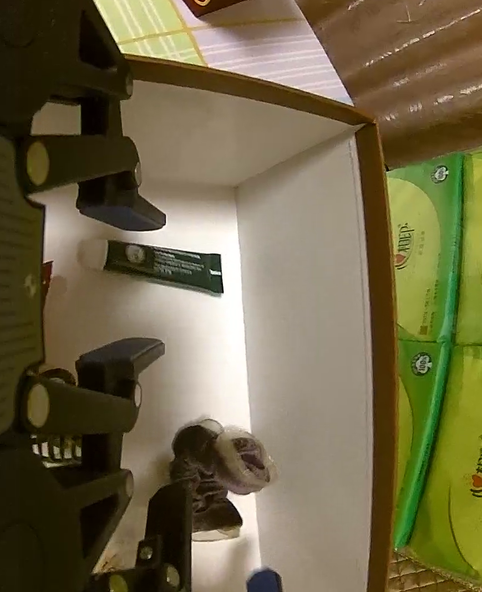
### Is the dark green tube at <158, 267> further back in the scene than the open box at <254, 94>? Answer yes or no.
yes

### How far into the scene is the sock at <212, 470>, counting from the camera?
19.7 cm

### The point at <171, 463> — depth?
21.5 cm

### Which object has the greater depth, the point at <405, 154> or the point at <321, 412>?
the point at <405, 154>

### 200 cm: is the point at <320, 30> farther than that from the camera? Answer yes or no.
no

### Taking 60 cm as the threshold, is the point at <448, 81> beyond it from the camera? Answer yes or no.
yes

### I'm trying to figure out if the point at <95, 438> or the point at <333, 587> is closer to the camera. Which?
the point at <95, 438>

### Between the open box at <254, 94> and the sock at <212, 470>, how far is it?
17.3 cm

